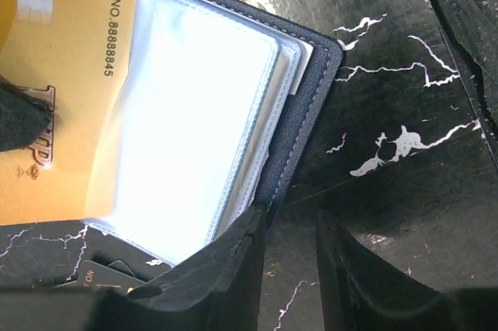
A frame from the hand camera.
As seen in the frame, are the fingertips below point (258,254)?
no

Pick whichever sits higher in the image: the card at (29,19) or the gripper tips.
the card at (29,19)

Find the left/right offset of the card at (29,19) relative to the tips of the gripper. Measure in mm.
left: 72 millimeters

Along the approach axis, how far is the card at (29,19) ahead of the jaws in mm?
approximately 22 millimeters

